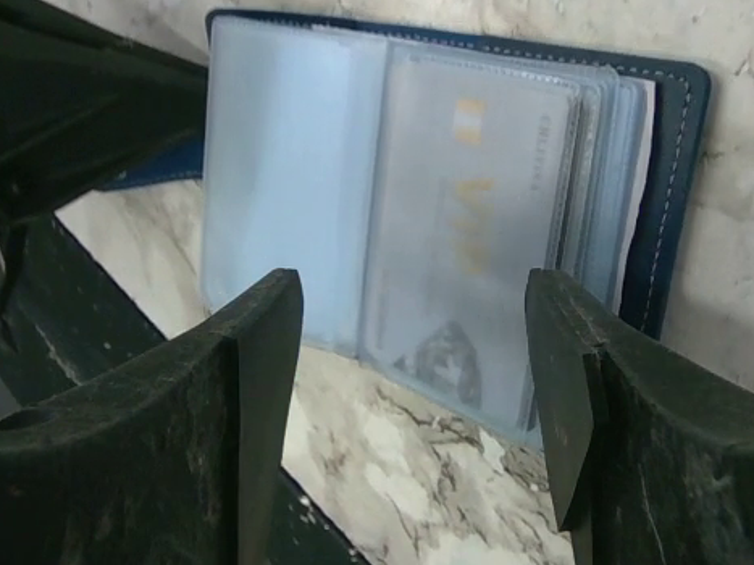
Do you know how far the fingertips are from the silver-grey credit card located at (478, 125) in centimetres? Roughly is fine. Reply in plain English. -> The gap between the jaw tips and the silver-grey credit card is about 4 centimeters.
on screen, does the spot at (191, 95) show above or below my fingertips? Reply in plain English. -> In the image, the spot at (191, 95) is above the fingertips.
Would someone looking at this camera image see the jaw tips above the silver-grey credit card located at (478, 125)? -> No.
